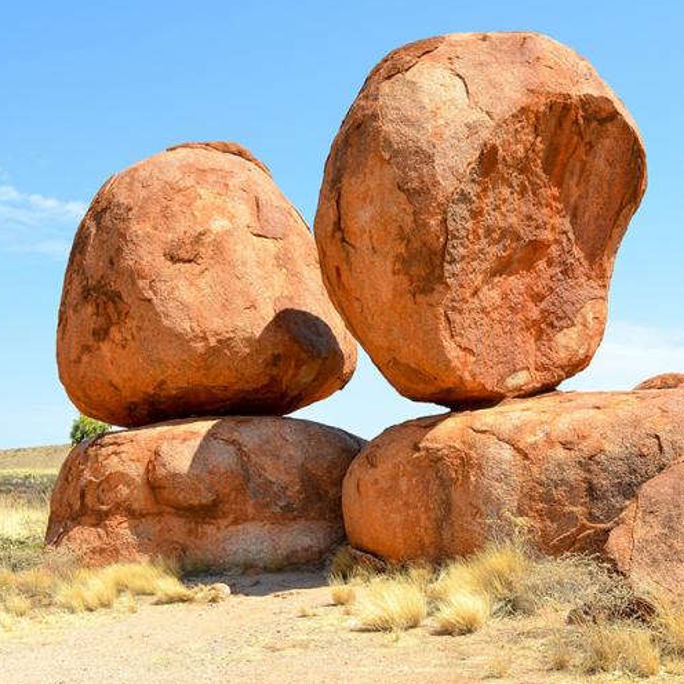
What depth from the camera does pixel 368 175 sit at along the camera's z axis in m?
8.30

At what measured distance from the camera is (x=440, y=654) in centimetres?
600

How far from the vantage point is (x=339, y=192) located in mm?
8565

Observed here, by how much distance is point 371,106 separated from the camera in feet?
27.6

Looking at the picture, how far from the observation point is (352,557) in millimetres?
8927

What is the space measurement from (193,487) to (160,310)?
5.37 ft

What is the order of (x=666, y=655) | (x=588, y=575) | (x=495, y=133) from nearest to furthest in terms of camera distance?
(x=666, y=655) < (x=588, y=575) < (x=495, y=133)

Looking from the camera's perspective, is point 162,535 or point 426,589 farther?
point 162,535

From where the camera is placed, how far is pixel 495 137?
27.0 feet

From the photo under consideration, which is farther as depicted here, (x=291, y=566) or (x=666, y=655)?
(x=291, y=566)

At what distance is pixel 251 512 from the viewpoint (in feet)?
31.4

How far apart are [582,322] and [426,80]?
2.34 m

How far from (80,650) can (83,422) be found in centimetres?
1942

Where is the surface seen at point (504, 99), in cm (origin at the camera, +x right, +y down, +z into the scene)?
(122, -183, 829)

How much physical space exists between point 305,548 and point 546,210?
3.52 m

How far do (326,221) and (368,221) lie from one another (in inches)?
19.5

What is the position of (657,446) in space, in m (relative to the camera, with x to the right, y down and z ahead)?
(2.17, 0.72, 7.61)

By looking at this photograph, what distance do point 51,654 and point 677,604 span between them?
12.4ft

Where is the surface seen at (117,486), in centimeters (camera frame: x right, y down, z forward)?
(-197, 126, 976)

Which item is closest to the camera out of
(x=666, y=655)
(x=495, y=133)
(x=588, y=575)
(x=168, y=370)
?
(x=666, y=655)

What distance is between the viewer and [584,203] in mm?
8963

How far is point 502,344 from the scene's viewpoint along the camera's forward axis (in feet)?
27.9

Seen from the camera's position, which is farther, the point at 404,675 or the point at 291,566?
the point at 291,566
